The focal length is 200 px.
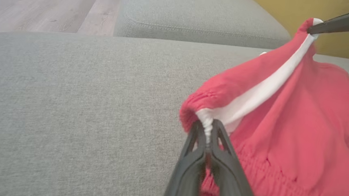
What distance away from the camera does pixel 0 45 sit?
1.026ft

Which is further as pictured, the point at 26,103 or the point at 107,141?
the point at 26,103

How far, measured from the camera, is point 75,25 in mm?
1222

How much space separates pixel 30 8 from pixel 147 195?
156.2 centimetres

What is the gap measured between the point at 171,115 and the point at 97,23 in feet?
4.087

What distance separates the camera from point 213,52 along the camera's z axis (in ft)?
1.156

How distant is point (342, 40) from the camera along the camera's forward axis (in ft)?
1.727

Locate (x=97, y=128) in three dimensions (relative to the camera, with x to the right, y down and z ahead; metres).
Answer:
(-0.070, 0.029, 0.195)

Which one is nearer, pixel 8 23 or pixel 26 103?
pixel 26 103

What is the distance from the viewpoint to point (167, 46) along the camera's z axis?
0.351m

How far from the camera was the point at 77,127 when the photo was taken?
0.642 ft

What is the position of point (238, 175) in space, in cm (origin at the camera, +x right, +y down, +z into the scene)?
(2.2, 2.8, 6.5)

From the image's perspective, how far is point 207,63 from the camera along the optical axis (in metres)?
0.309

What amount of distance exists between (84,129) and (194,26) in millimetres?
431

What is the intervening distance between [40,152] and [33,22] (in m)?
1.291

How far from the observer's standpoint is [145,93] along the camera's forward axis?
23.8 centimetres

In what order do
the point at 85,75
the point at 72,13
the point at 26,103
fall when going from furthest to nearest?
the point at 72,13, the point at 85,75, the point at 26,103

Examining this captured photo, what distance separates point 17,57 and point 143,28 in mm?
296

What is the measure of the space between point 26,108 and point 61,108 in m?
0.032

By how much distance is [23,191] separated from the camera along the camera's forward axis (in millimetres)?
151

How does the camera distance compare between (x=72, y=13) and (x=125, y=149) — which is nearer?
(x=125, y=149)

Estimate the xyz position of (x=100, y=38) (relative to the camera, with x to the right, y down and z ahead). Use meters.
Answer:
(-0.123, -0.099, 0.358)

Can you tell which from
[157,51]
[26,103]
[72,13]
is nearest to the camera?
[26,103]
